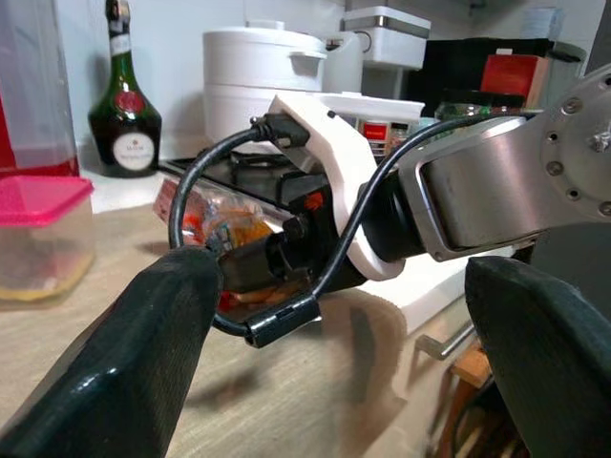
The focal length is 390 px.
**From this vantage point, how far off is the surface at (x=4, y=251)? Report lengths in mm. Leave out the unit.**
225

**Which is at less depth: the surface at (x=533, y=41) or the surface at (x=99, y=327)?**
surface at (x=99, y=327)

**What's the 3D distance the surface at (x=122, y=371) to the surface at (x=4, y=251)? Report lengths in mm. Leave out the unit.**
227

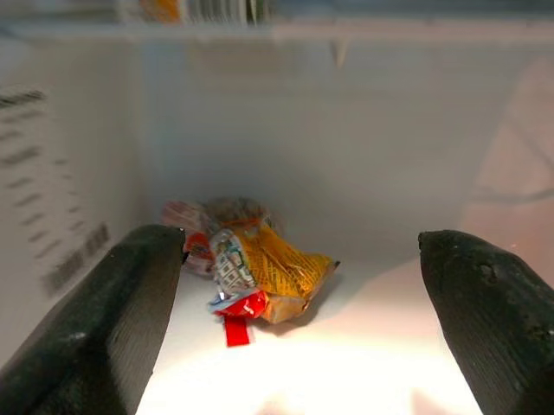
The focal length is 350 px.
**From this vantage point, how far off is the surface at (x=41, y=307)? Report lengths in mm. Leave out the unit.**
184

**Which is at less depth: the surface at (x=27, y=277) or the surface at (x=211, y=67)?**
surface at (x=27, y=277)

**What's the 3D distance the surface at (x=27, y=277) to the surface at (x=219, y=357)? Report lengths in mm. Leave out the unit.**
115

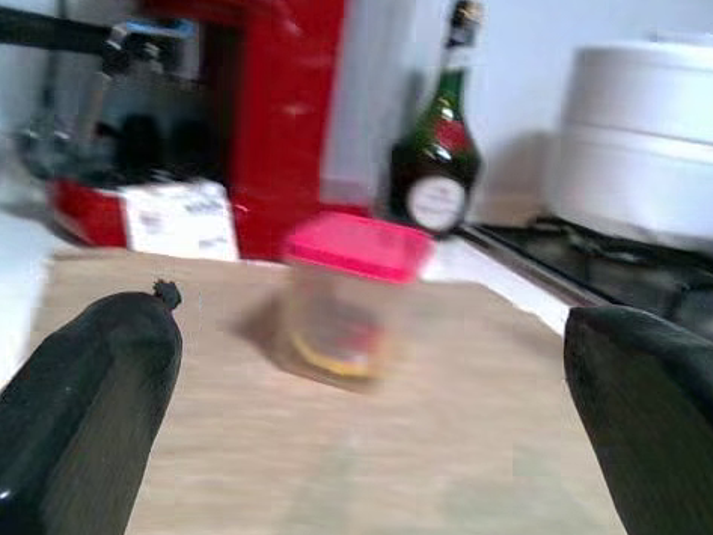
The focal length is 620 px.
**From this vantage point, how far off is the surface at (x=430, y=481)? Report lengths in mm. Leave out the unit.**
234

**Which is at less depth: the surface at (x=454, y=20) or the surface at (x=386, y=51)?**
surface at (x=386, y=51)

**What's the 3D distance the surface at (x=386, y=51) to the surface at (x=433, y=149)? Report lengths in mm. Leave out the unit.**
157

